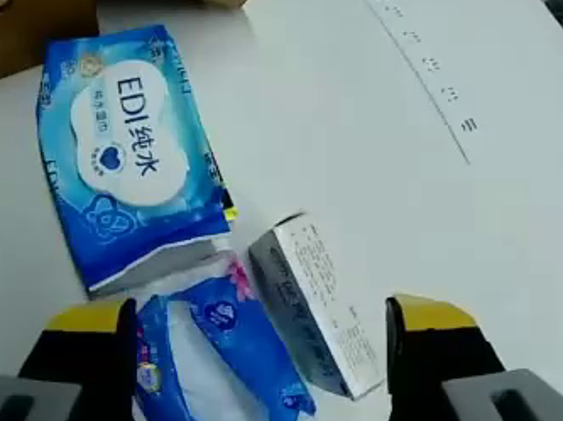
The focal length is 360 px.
Q: At what distance from the camera does the spot at (173,49) appear? Tell me briefly.
A: It's 23.9 cm away.
Q: Report the depth value at the spot at (514,261). Tell me briefly.
A: 32.1 cm, roughly.
Q: the spot at (404,4) or the spot at (115,125) nearer to camera
Tell me briefly.
A: That would be the spot at (115,125).
